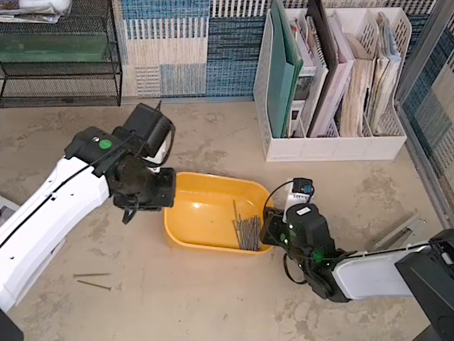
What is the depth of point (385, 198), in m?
1.027
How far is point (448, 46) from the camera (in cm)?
104.4
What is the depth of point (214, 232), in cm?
94.7
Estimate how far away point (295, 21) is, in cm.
104.7
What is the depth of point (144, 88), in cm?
123.1
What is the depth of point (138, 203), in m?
0.678
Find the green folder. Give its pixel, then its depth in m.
(286, 61), 0.863 m
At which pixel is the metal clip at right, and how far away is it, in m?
(412, 231), 0.944 m
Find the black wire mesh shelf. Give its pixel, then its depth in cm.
(32, 42), 107.7 cm
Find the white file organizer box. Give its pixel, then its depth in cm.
(330, 83), 90.5 cm
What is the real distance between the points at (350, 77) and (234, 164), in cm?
34.0
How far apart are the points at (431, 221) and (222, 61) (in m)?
0.639
